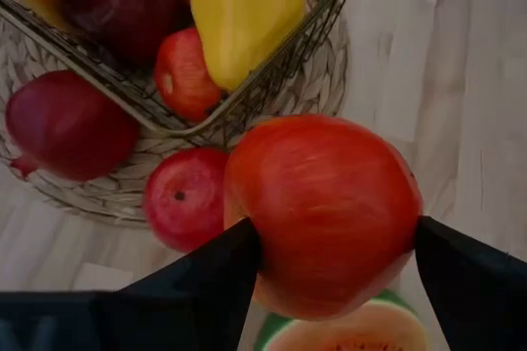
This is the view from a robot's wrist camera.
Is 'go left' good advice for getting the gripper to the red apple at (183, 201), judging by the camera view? Yes
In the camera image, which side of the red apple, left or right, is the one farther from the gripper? Left
